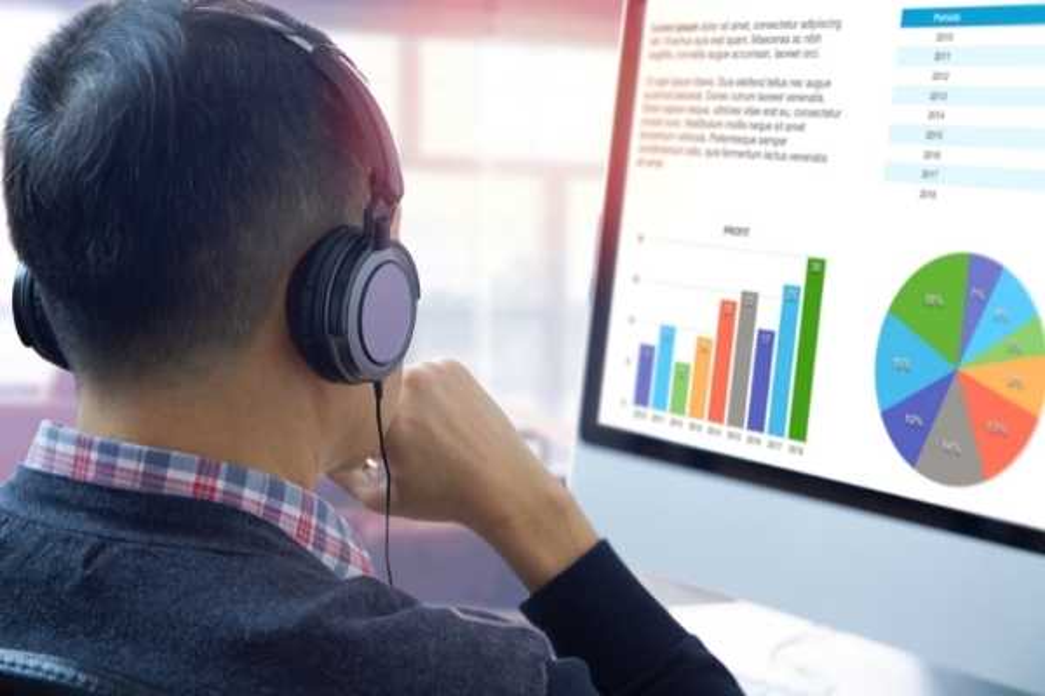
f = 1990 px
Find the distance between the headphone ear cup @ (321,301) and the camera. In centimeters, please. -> It's 101.1 cm away.
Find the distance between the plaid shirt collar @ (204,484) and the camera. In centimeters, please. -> It's 99.7 cm away.
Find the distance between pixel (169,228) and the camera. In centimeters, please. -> It's 98.2 cm away.
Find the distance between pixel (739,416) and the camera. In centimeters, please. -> It's 137.5 cm away.
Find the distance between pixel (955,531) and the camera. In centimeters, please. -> It's 125.7 cm away.
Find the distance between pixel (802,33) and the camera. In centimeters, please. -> It's 135.1 cm away.
